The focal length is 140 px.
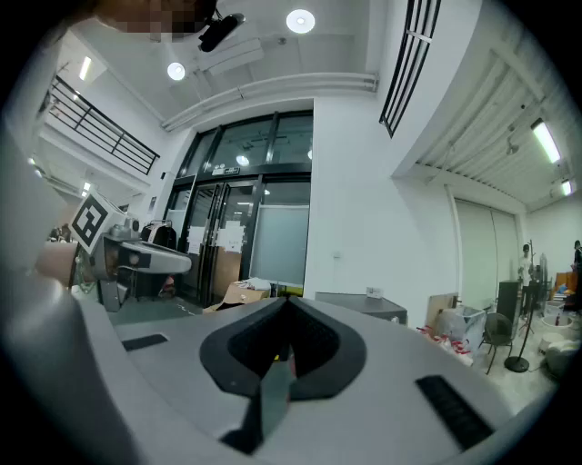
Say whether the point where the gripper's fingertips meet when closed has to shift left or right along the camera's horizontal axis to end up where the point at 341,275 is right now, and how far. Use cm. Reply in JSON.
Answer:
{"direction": "right", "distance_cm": 60.2}

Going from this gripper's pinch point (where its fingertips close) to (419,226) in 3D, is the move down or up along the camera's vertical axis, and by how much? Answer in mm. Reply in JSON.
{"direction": "up", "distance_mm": 108}

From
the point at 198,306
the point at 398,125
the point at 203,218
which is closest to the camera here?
the point at 398,125

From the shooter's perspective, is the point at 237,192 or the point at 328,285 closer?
the point at 328,285

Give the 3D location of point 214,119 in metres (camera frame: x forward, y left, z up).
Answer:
(2.876, 2.174, 3.086)

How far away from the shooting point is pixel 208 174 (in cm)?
260.9

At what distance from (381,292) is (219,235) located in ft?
8.250

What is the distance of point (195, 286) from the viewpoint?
216.0cm

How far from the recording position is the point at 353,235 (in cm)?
165.1

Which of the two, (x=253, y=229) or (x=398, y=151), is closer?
(x=398, y=151)

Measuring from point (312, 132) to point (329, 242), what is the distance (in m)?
2.491

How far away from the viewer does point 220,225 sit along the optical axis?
7.803 feet

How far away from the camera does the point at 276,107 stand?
106.23 inches

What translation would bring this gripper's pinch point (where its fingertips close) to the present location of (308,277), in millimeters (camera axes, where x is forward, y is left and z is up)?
(1535, -205, -528)

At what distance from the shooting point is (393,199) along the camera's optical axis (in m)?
1.642

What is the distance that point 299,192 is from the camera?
231.2 centimetres

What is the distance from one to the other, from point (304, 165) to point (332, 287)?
195.9 cm

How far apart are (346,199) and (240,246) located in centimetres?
179.8

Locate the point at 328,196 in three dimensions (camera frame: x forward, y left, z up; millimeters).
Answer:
(1811, -492, 464)

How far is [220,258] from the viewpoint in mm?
2247

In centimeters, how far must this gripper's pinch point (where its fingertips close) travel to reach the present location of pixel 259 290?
173.8

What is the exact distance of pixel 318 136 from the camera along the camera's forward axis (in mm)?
2064

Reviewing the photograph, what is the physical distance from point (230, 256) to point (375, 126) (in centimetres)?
349.0

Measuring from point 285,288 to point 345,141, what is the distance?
2.680 m

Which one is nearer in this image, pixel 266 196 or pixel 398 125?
pixel 398 125

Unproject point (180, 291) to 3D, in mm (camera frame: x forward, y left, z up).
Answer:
(2205, 2287, -1256)

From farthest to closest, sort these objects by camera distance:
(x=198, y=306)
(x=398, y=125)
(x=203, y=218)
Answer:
1. (x=203, y=218)
2. (x=198, y=306)
3. (x=398, y=125)
